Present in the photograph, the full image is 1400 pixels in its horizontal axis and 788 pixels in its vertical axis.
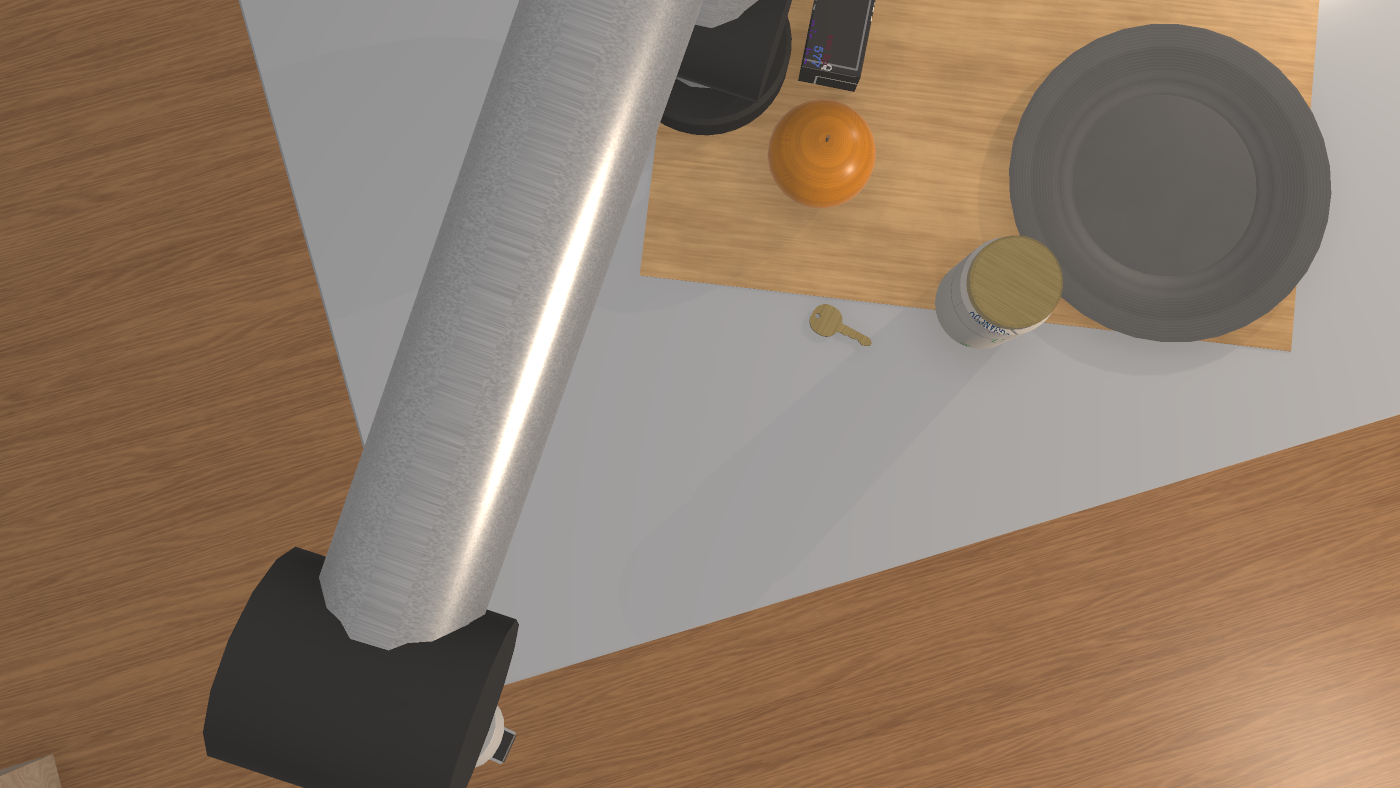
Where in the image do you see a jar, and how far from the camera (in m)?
(999, 292), 0.864 m

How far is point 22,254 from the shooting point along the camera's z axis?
5.734 feet

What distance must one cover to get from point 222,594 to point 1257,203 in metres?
1.390

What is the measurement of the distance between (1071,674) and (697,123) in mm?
1100

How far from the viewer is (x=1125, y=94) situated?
0.988 meters

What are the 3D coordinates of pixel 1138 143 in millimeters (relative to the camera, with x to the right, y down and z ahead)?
(349, -199, 987)

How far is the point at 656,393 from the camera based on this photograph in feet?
3.194

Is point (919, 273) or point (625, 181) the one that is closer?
point (625, 181)

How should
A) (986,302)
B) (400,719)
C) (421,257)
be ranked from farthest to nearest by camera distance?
(421,257)
(986,302)
(400,719)

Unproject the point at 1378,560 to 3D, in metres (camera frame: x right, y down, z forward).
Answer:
(0.950, 0.233, 1.738)

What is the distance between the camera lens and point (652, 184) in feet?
3.230

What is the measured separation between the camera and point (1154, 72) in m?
0.986

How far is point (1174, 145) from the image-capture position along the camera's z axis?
0.988 m

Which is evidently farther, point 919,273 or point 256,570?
point 256,570

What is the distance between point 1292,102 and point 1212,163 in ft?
0.252

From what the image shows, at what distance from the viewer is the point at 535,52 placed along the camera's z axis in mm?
532

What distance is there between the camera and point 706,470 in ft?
3.181

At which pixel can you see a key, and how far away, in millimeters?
(834, 324), 975 millimeters

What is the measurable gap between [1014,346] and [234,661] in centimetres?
65.0
